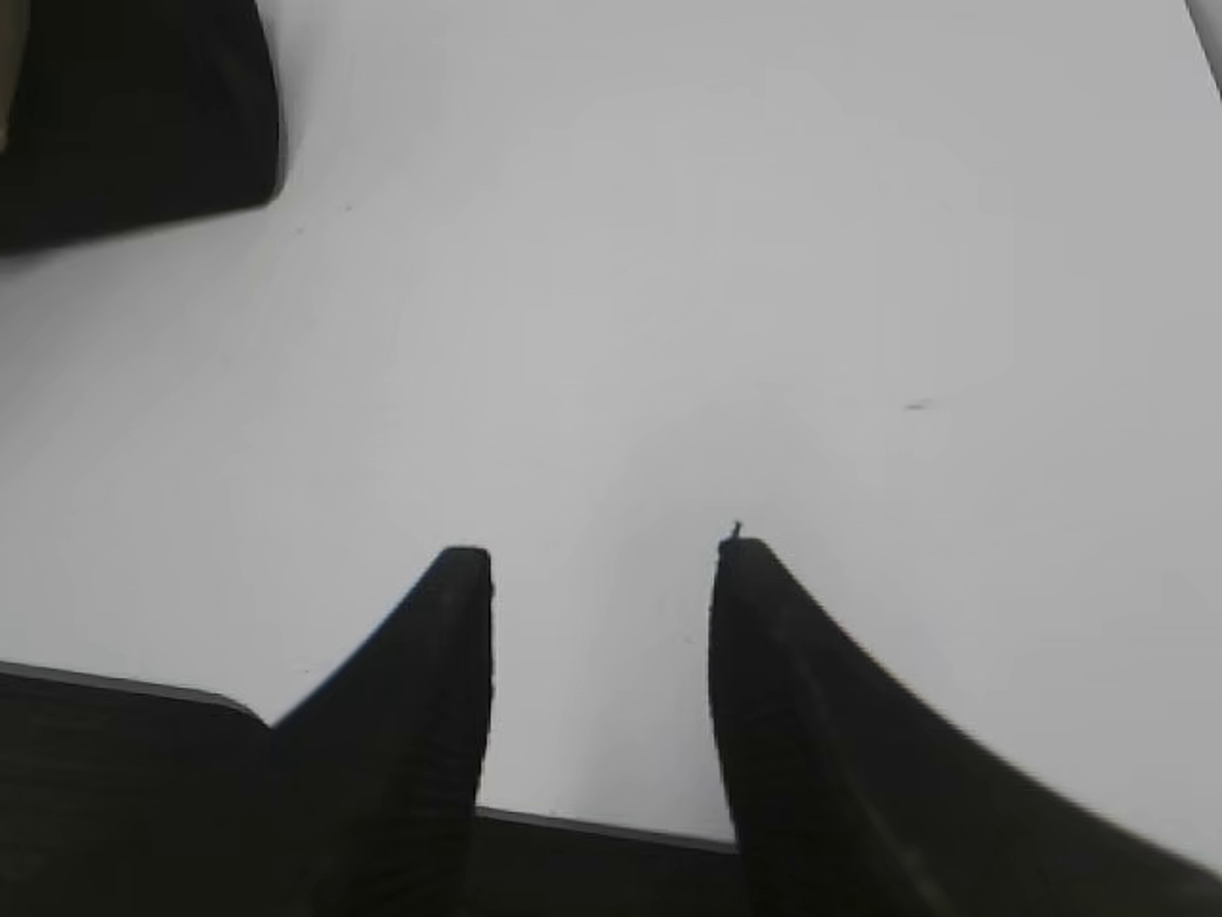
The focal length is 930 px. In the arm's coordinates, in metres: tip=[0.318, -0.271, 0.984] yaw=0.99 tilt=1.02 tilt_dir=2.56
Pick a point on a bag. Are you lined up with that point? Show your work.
Bag: at (134, 115)
Going straight down, the gripper lands at: (591, 874)
Offset right in the picture ≈ -0.193 m
Offset up in the picture ≈ 0.290 m
Picture right, in the arm's axes = (cos(yaw), sin(yaw)) = (cos(0.99), sin(0.99)) = (0.549, 0.836)
Picture up, in the arm's axes = (-sin(yaw), cos(yaw)) = (-0.836, 0.549)
Move = offset right * picture right + offset up * picture up = -0.193 * (0.549, 0.836) + 0.290 * (-0.836, 0.549) = (-0.348, -0.002) m
Goal = tip + move = (0.318, -0.271) + (-0.348, -0.002) = (-0.030, -0.273) m
Length of the move = sqrt((-0.348)^2 + (-0.002)^2) = 0.348 m
Lined up (within 0.02 m)? 0.348 >= 0.02, so no
